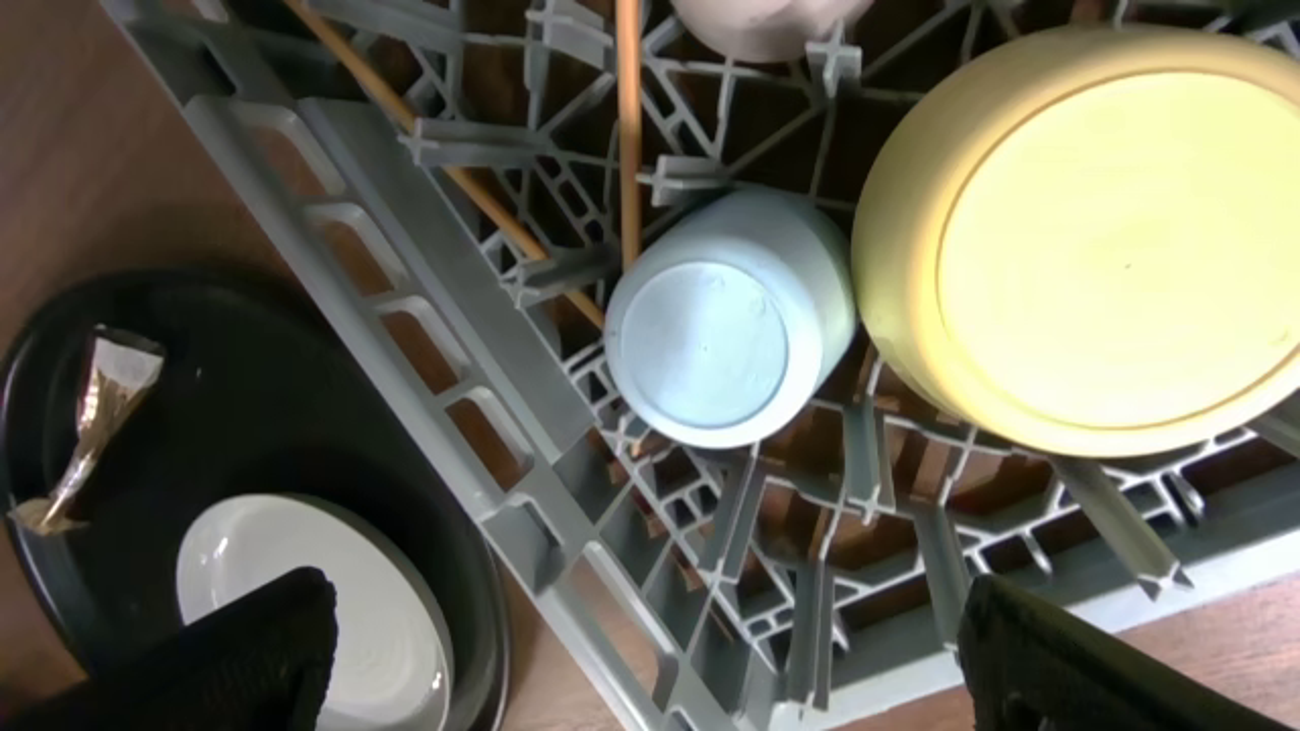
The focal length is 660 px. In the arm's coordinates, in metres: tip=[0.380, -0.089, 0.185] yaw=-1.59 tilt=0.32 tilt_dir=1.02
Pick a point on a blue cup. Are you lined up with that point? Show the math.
Blue cup: pixel (709, 340)
Where the gripper would land: (732, 414)
Offset right in the image ≈ -0.006 m
Offset up in the image ≈ 0.019 m
Image right, in the arm's axes = (cos(yaw), sin(yaw)) = (cos(-1.59), sin(-1.59)) = (-0.019, -1.000)
Image up, in the arm's axes = (-sin(yaw), cos(yaw)) = (1.000, -0.019)
Move = offset right * image right + offset up * image up = -0.006 * (-0.019, -1.000) + 0.019 * (1.000, -0.019) = (0.019, 0.006) m
Target = tip + move = (0.380, -0.089) + (0.019, 0.006) = (0.399, -0.083) m
Length of the move = sqrt(0.019^2 + 0.006^2) = 0.01992 m
Lined up (within 0.02 m)? 0.01992 < 0.02, so yes
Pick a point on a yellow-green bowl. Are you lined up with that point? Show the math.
Yellow-green bowl: pixel (1099, 224)
Where the gripper would land: (732, 414)
Offset right in the image ≈ 0.081 m
Offset up in the image ≈ 0.051 m
Image right, in the arm's axes = (cos(yaw), sin(yaw)) = (cos(-1.59), sin(-1.59)) = (-0.019, -1.000)
Image up, in the arm's axes = (-sin(yaw), cos(yaw)) = (1.000, -0.019)
Move = offset right * image right + offset up * image up = 0.081 * (-0.019, -1.000) + 0.051 * (1.000, -0.019) = (0.049, -0.082) m
Target = tip + move = (0.380, -0.089) + (0.049, -0.082) = (0.429, -0.171) m
Length of the move = sqrt(0.049^2 + (-0.082)^2) = 0.096 m
Lined up (within 0.02 m)? 0.096 >= 0.02, so no
